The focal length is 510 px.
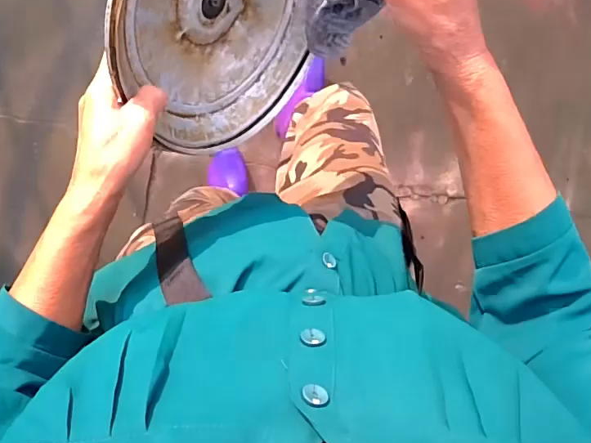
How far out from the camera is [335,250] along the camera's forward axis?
1.284 ft

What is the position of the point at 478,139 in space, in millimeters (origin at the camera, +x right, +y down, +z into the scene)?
(114, -46, 294)

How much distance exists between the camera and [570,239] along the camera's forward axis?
29.7 centimetres

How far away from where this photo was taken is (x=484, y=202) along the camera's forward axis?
31.8 cm

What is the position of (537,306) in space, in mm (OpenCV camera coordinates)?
(165, 62, 311)

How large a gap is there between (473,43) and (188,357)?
0.757 feet

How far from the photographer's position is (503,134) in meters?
0.287

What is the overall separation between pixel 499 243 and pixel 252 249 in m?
0.180

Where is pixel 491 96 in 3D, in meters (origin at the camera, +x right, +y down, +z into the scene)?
(0.119, -0.069, 0.278)

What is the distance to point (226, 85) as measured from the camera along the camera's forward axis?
0.467m

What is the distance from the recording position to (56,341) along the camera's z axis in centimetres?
33.1

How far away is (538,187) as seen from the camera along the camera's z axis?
0.974 feet

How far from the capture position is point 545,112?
4.299 ft

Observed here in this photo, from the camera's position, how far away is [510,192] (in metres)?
0.302
